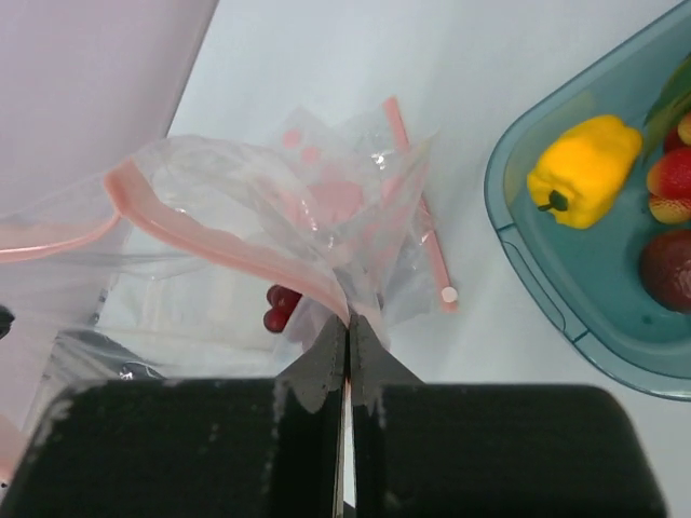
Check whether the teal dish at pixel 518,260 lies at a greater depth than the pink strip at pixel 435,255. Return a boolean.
false
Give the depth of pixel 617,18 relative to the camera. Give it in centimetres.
about 39.9 centimeters
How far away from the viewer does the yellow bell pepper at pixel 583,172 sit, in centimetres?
about 32.2 centimeters
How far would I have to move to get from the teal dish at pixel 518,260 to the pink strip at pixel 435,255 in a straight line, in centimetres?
about 10.6 centimeters
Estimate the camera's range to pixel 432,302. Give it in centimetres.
about 43.5 centimeters
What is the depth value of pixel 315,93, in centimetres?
about 53.4 centimeters
